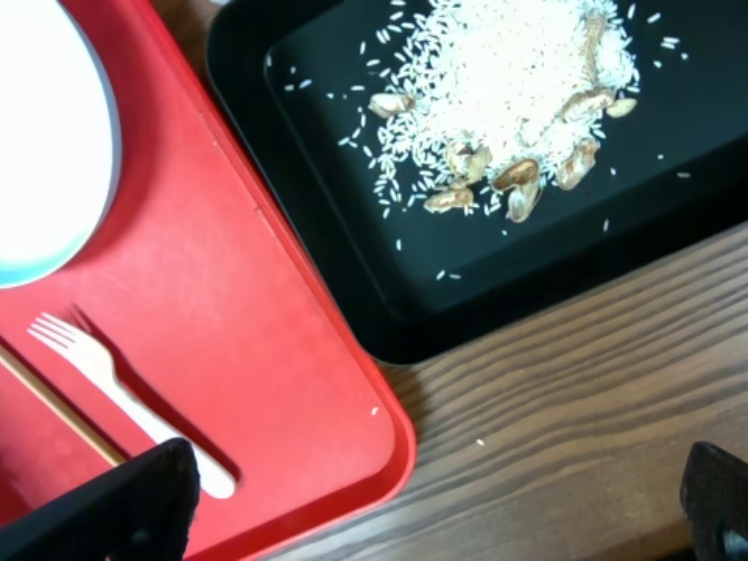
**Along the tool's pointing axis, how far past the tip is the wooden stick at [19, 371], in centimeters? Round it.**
approx. 19 centimeters

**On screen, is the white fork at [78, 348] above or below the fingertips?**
above

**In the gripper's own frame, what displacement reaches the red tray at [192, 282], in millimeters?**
left by 148 millimeters / down by 55 millimeters / forward by 198 millimeters

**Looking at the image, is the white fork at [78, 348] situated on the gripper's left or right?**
left

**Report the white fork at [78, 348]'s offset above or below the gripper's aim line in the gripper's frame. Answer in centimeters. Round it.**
down by 10 centimeters

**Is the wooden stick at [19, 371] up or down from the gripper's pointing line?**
down

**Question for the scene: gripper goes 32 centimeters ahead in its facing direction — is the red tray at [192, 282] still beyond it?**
no

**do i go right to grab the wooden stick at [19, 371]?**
no

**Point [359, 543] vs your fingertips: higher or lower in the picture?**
lower

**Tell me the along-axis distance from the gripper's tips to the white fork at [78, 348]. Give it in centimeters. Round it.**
approx. 19 centimeters

